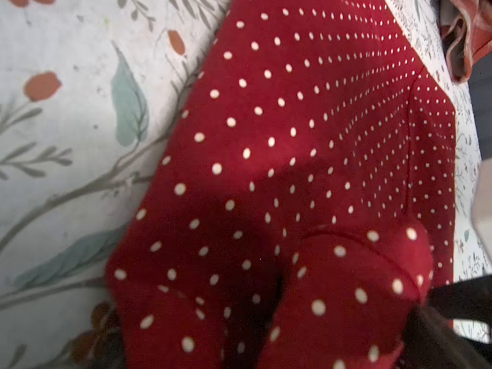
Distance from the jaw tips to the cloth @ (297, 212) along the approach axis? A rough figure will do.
5cm.
